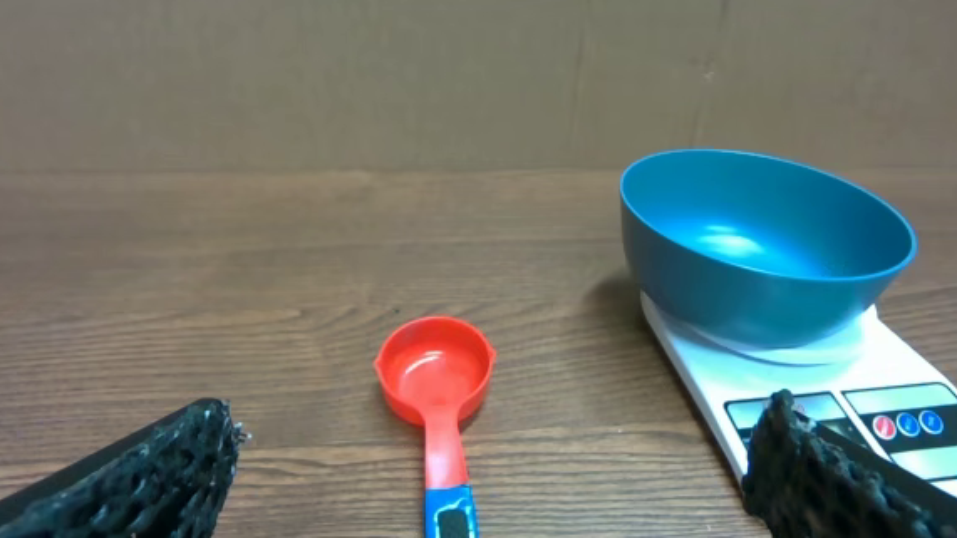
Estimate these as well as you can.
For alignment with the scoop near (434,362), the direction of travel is left.
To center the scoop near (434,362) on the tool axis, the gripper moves 1.6 in to the left and 5.6 in down.
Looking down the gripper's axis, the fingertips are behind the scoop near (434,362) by 7.6 in.
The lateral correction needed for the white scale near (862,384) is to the right.
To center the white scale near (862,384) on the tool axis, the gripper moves 8.2 in to the right and 5.6 in down.
